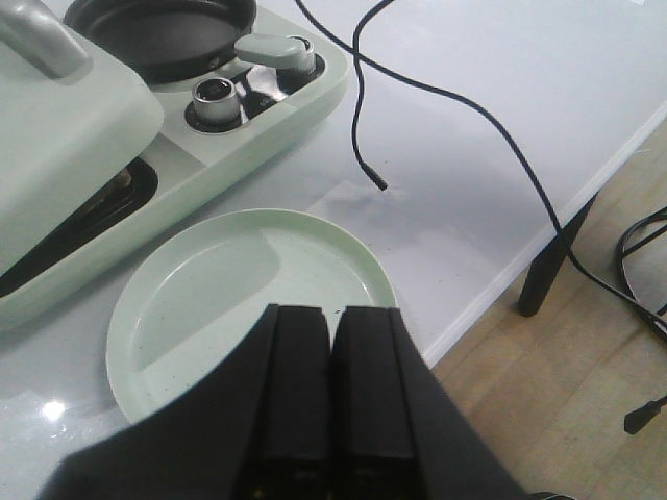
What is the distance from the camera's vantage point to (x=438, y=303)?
363 millimetres

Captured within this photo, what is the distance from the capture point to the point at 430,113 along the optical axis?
1.626 ft

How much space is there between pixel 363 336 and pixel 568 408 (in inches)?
49.49

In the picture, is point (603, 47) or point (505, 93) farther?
point (603, 47)

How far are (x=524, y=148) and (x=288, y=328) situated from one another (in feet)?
1.361

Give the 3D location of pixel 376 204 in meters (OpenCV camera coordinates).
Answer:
(0.035, -0.018, 0.421)

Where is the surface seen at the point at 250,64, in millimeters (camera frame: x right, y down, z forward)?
(-72, -140, 441)

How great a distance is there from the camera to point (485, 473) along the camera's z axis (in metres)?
0.068

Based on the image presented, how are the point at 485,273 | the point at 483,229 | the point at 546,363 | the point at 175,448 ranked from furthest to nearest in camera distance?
the point at 546,363 → the point at 483,229 → the point at 485,273 → the point at 175,448

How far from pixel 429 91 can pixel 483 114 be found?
0.057m

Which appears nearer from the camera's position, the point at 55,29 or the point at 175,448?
the point at 175,448

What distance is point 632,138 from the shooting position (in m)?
0.476

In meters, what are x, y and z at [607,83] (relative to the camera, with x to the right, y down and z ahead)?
(0.278, -0.146, 0.525)

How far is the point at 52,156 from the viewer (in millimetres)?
282

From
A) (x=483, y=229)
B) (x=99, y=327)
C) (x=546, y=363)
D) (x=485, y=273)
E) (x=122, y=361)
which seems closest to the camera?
(x=122, y=361)

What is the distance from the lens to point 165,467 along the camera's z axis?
64 millimetres

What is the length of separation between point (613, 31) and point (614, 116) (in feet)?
0.513

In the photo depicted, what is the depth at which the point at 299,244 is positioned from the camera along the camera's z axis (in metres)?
0.387

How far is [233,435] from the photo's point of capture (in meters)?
0.070

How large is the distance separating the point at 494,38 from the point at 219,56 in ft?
1.047

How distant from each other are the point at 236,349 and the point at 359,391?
0.025 meters

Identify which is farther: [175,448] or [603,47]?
[603,47]

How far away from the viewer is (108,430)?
0.307 m
